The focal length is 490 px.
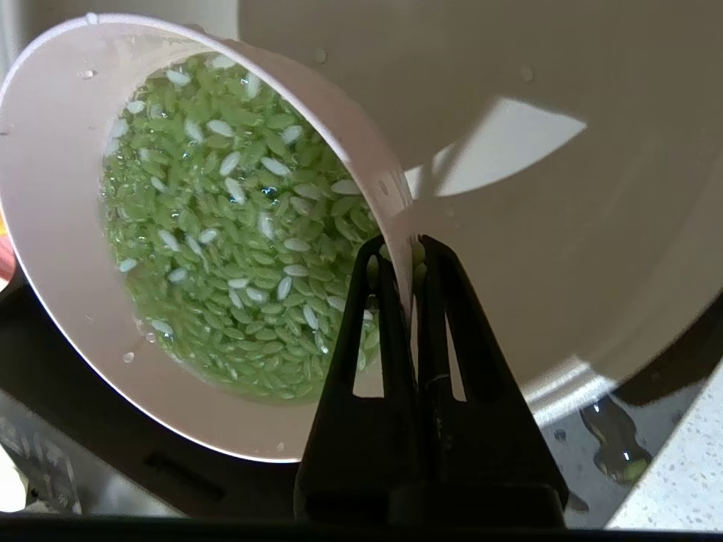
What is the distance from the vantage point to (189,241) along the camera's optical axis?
18.4 cm

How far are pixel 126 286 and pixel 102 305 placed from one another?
0.040 feet

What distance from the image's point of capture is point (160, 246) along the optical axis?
0.618 ft

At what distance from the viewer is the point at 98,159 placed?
0.600 feet

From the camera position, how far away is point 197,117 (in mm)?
167

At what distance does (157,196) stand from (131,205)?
13mm

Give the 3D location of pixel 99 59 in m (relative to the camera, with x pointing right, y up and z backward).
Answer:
(-0.081, 0.066, -0.149)

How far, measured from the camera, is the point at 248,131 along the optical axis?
163 millimetres

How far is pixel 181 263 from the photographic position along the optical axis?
18.7 centimetres

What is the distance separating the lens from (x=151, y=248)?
0.190m

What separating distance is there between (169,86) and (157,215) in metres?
0.047

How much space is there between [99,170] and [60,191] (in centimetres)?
1.6

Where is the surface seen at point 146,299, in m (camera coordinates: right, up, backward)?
(-0.087, -0.012, -0.196)

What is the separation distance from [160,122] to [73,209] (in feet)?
0.159

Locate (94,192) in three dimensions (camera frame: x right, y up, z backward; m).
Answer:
(-0.103, 0.030, -0.187)

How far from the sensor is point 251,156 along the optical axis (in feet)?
0.543

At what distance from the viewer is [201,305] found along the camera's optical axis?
0.189 m
